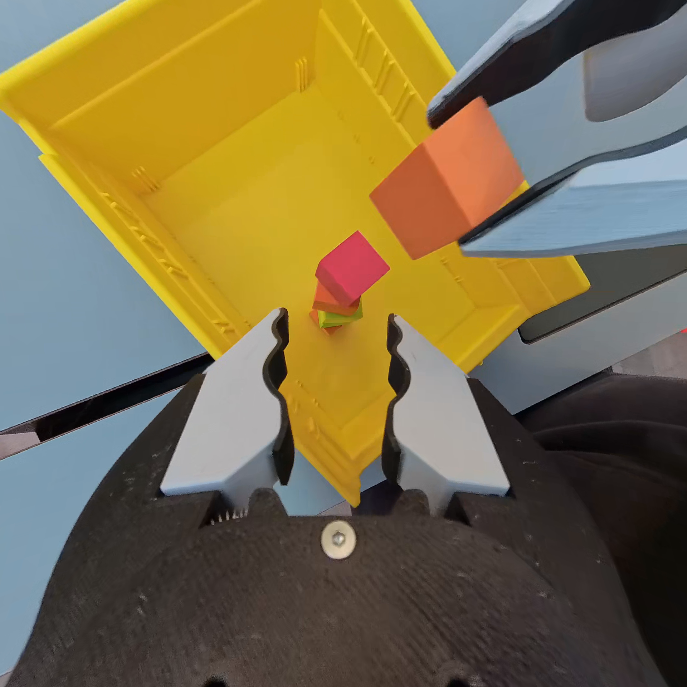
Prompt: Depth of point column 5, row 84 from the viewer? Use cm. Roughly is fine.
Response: 13 cm

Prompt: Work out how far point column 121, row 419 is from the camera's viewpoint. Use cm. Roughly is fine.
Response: 24 cm

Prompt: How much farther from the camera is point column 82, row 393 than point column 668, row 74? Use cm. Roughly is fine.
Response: 15 cm

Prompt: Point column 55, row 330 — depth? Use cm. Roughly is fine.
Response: 23 cm

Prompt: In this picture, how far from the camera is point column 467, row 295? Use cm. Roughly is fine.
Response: 29 cm

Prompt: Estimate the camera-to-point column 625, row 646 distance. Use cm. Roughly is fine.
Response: 4 cm

